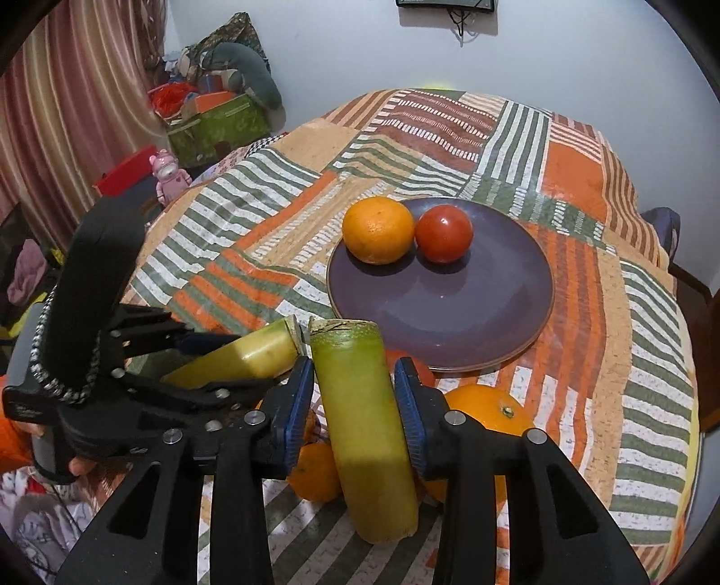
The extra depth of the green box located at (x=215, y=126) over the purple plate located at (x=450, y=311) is 87 cm.
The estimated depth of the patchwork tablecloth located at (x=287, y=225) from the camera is 32 cm.
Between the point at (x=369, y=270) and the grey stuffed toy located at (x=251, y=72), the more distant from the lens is the grey stuffed toy located at (x=251, y=72).
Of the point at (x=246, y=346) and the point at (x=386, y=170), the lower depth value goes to the point at (x=246, y=346).
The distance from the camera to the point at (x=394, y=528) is 8 cm.
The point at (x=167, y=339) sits 16 cm from the camera.
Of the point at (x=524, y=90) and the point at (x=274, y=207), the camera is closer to the point at (x=274, y=207).
